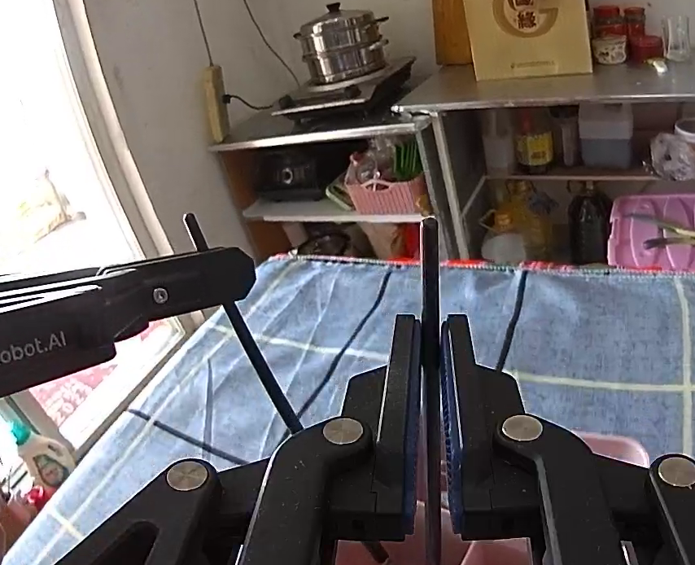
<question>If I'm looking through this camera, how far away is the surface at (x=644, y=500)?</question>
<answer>Estimated at 2.5 inches.</answer>
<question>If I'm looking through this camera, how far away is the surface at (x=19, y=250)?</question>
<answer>Estimated at 132.3 inches.</answer>
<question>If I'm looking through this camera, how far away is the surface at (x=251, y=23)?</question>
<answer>Estimated at 59.8 inches.</answer>
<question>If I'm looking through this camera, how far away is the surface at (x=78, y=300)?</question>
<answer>Estimated at 3.9 inches.</answer>
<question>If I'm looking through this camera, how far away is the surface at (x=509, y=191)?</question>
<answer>Estimated at 59.5 inches.</answer>
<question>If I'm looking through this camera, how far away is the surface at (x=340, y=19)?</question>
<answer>Estimated at 48.7 inches.</answer>
